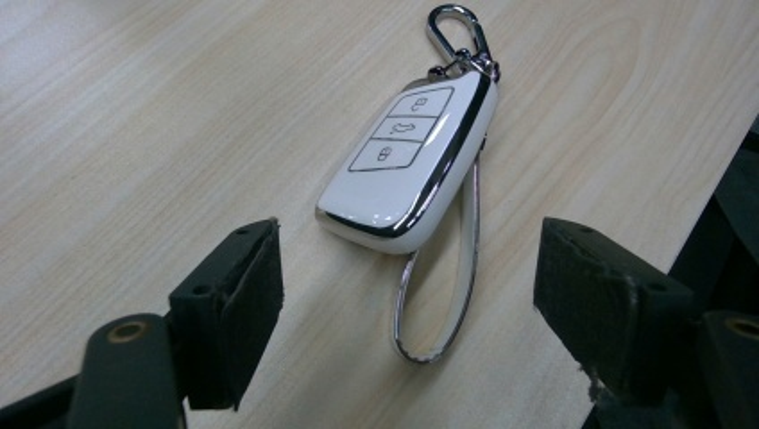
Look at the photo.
Along its longest axis, how long is the key fob @ column 391, row 190 in mm? Roughly is fine. Reply in plain English.
Estimated 68 mm.
